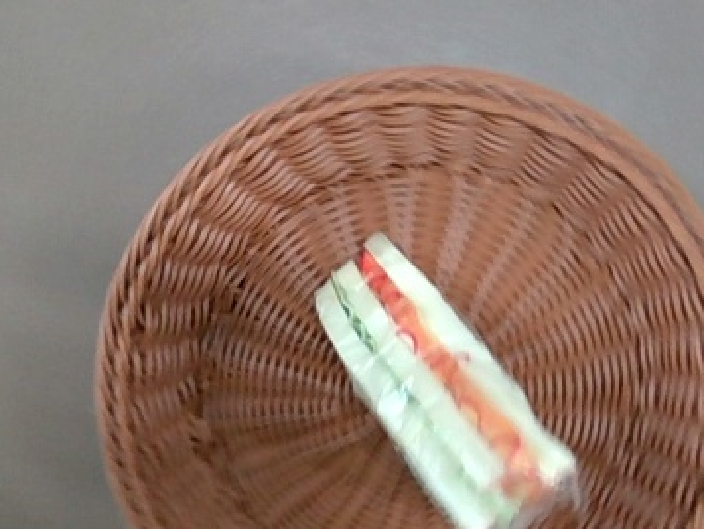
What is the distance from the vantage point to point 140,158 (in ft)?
1.257

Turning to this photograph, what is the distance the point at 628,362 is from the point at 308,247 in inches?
6.41

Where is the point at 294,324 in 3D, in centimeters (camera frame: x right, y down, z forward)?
(-2.8, 3.0, 37.5)

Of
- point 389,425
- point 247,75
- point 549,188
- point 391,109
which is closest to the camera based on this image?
point 389,425

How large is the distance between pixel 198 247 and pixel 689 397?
231mm

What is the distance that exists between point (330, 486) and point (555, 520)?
11.6cm

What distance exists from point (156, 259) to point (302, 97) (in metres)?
0.092

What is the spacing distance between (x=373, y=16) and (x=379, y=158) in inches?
2.70

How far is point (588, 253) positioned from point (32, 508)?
12.66 inches

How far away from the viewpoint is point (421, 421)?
28.8 cm

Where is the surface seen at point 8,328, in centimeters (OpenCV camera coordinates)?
(-18.0, 3.4, 39.5)

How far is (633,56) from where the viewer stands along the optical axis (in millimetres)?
368

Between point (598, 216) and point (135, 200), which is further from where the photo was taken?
point (135, 200)

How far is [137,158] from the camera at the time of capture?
38.3cm

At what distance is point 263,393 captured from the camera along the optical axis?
377mm

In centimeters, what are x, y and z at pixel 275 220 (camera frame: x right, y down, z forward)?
(-3.7, -2.0, 36.9)

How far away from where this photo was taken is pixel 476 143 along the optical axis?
343mm

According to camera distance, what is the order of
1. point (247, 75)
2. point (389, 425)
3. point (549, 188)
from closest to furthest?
point (389, 425), point (549, 188), point (247, 75)

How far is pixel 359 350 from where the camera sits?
0.323 meters

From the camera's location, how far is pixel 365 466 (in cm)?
38.1

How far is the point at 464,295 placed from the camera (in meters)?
0.373

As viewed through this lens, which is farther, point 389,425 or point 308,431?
point 308,431

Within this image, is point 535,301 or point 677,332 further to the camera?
point 535,301
